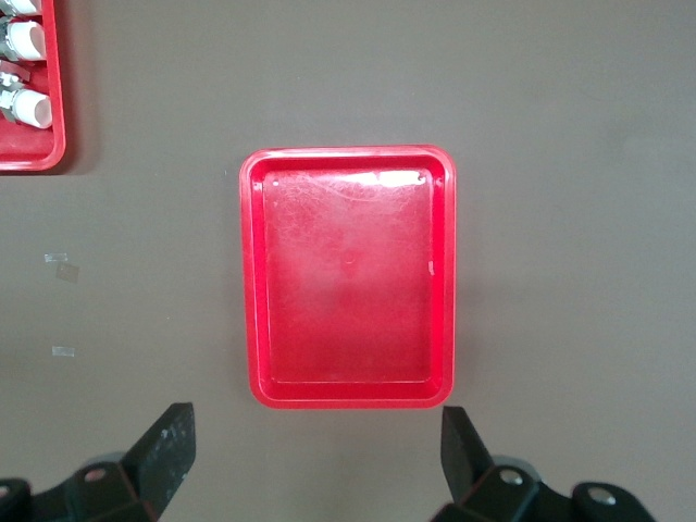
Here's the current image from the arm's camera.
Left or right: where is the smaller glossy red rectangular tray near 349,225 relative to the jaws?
right
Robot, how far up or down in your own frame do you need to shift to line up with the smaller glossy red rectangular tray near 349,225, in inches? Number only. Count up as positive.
+2.5
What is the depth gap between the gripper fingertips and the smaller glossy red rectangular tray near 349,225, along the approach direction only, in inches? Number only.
15.5
